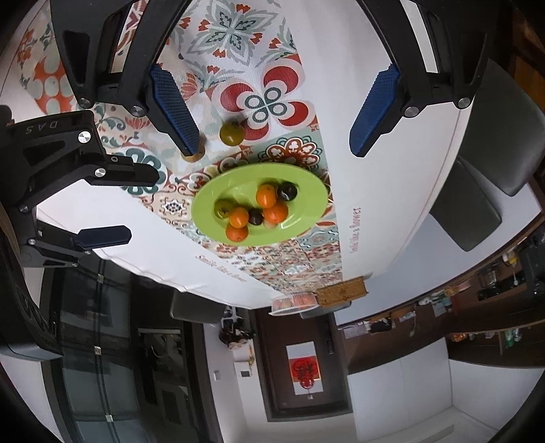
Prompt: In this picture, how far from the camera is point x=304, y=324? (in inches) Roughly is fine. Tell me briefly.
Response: It's roughly 87 in from the lens.

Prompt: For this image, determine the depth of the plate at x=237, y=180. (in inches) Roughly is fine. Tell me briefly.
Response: I'd say 11 in.

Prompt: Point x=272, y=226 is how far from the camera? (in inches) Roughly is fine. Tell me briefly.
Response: It's roughly 14 in from the lens.

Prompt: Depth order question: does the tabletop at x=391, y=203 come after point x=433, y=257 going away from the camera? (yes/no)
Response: no

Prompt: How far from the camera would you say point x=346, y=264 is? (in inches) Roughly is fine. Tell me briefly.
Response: 29 in from the camera.

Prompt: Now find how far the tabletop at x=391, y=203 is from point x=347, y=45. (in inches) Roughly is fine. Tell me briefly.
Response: 14 in or so.

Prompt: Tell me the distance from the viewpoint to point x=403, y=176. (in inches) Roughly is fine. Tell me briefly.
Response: 14 in or so.

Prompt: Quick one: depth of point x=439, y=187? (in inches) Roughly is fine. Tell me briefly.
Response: Close to 16 in.

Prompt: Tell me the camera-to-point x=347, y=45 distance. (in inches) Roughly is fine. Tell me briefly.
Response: That's 6 in.

